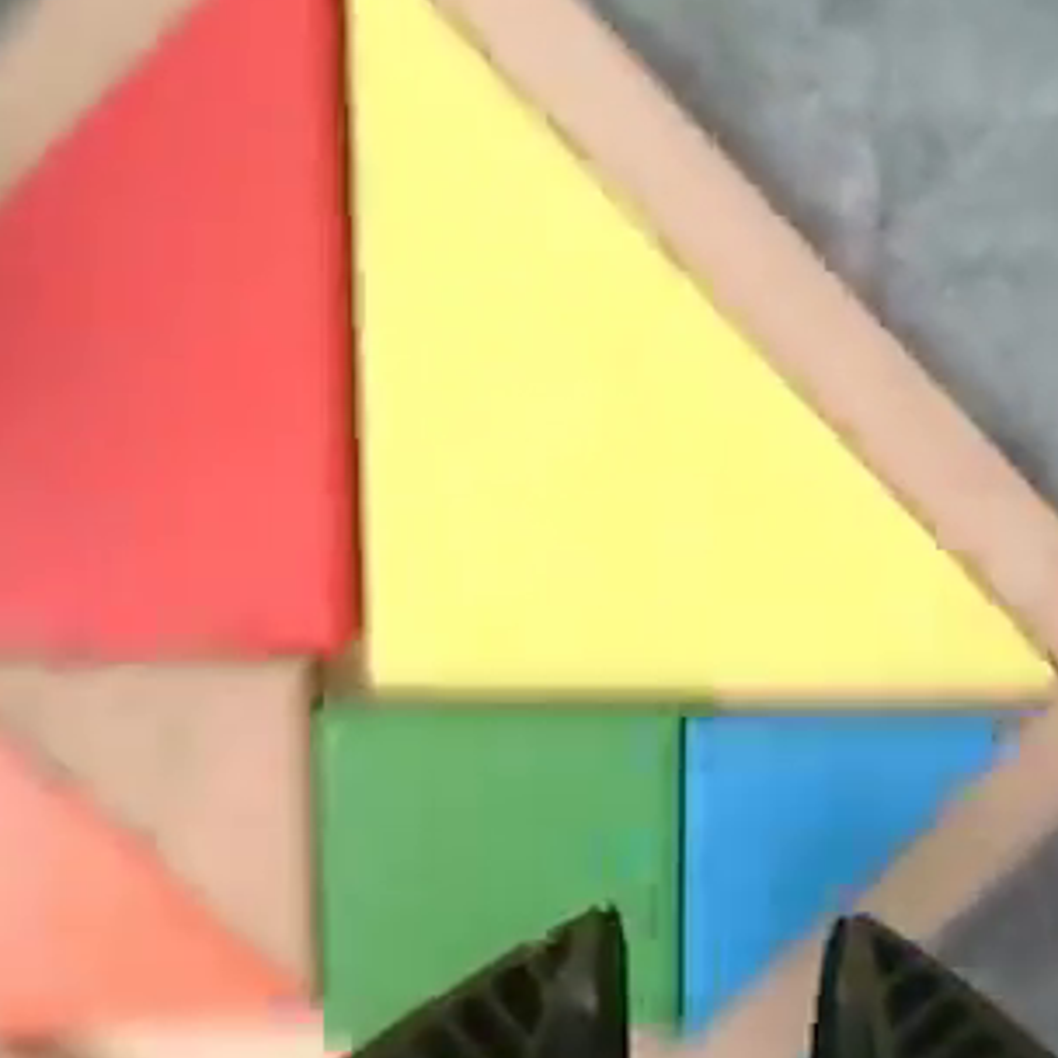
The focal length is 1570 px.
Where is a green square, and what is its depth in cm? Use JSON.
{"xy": [478, 823], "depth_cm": 15.2}
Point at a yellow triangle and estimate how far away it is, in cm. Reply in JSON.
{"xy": [610, 506], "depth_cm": 14.8}
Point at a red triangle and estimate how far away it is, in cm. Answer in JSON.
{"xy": [81, 454], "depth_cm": 14.1}
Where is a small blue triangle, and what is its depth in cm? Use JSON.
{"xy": [802, 802], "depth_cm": 15.6}
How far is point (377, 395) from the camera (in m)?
0.143
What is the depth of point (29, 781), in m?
0.146
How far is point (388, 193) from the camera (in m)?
0.140
